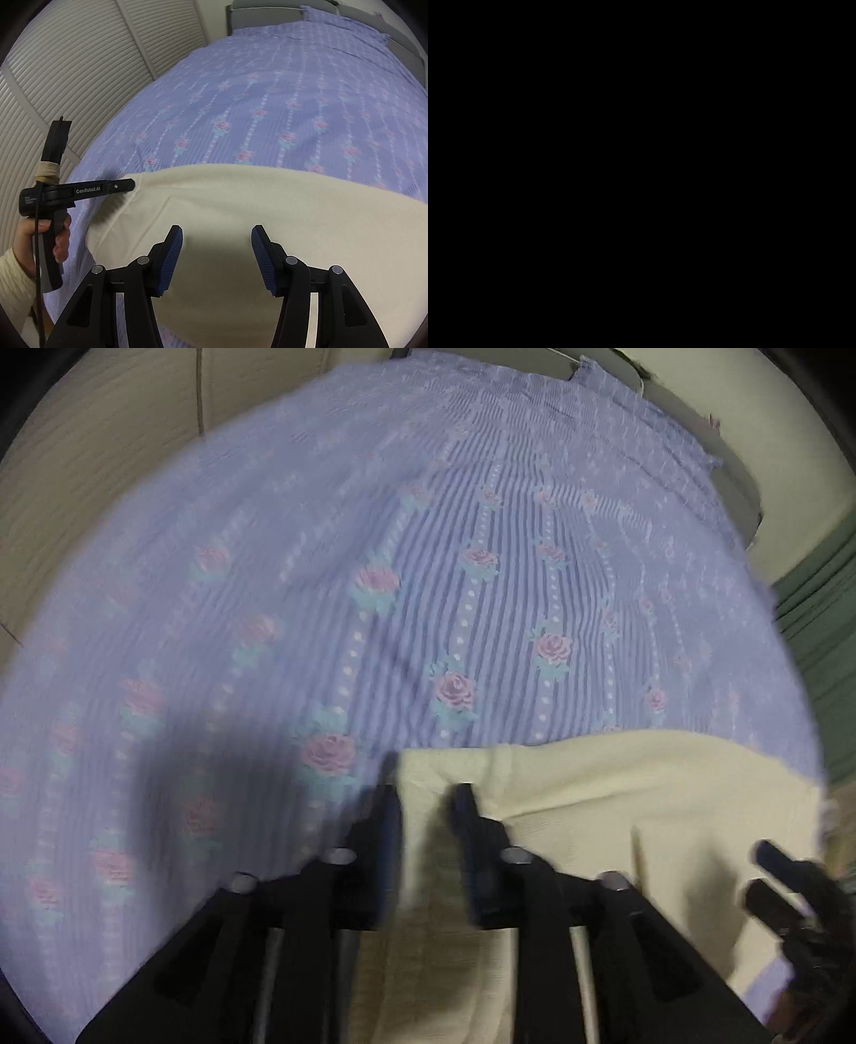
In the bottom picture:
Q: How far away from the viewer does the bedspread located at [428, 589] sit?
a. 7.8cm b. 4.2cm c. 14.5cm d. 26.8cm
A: c
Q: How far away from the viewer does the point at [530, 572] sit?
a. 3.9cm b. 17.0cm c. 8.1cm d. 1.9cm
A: b
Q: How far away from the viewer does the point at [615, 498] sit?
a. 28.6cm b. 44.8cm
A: a
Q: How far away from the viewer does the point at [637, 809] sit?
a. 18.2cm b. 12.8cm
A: b
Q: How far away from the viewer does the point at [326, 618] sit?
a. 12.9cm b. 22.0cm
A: a
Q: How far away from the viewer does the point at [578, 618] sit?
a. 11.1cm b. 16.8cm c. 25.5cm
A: b
